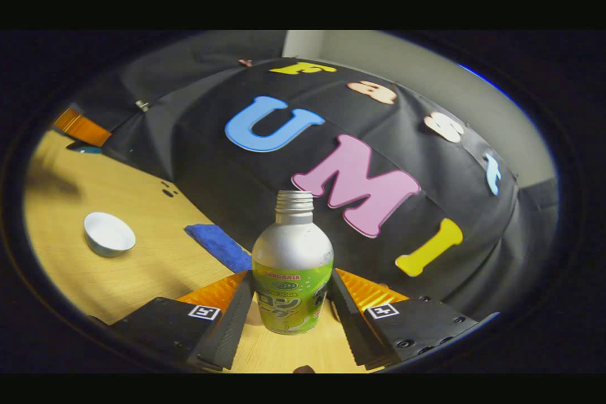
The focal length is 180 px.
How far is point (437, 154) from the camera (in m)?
0.491
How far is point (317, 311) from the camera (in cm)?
13.5
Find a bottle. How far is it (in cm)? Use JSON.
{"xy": [293, 254], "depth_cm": 11.5}
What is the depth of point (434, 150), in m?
0.495
